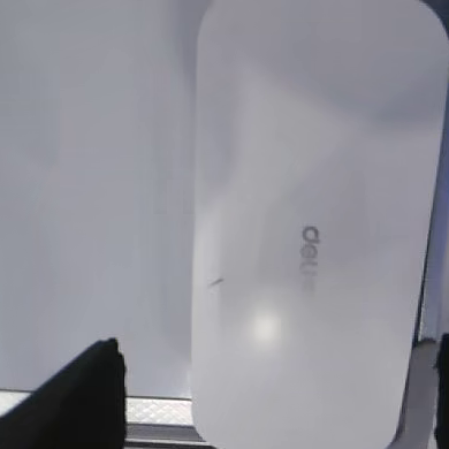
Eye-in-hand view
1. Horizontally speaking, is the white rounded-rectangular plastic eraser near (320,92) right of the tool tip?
yes
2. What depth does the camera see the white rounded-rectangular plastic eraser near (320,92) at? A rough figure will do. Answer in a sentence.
The distance between the lens and the white rounded-rectangular plastic eraser near (320,92) is 14 cm.
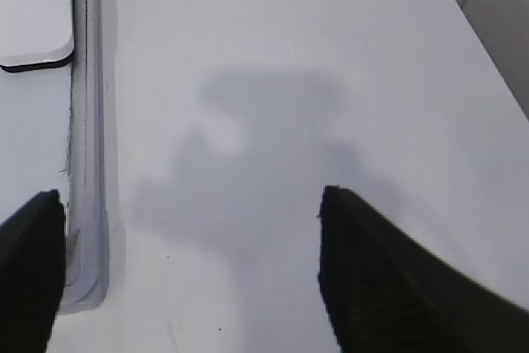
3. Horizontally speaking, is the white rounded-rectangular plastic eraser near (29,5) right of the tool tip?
no
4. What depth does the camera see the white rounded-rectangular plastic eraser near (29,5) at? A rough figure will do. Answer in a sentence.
The distance between the lens and the white rounded-rectangular plastic eraser near (29,5) is 40 cm.
